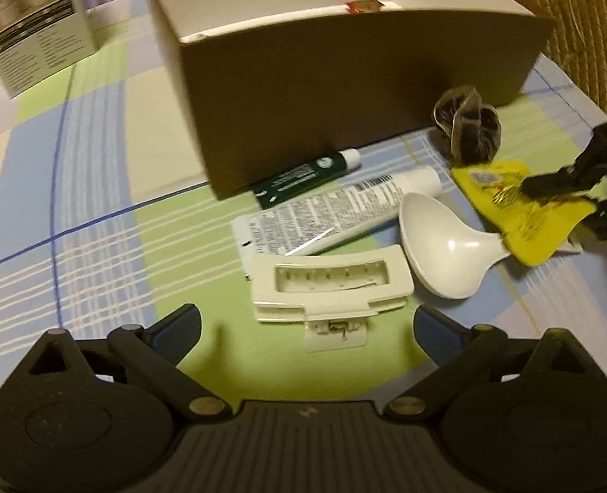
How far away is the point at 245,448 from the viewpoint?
0.051 meters

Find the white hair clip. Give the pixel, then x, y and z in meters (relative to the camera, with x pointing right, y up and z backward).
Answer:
[330,285], at (0.014, -0.021, -0.180)

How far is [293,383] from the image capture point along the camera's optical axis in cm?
17.6

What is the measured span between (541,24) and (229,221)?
0.318 m

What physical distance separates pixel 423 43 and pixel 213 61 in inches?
5.23

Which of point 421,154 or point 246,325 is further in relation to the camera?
point 421,154

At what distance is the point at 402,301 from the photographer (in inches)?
7.48

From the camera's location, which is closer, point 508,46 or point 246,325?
point 246,325

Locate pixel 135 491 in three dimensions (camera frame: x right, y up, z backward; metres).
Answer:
(-0.026, -0.038, -0.037)

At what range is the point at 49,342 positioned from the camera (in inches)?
2.96

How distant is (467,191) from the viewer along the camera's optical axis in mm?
231

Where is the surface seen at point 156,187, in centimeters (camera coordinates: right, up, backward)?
(-10.7, 4.2, -23.2)

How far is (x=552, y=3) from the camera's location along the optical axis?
54.4 cm

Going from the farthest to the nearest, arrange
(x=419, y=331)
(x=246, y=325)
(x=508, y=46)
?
1. (x=508, y=46)
2. (x=246, y=325)
3. (x=419, y=331)

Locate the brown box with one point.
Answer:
(360, 84)

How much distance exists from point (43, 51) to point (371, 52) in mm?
373

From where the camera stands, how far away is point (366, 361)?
183mm

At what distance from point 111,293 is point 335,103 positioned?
0.611ft

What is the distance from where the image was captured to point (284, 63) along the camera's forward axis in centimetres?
15.5
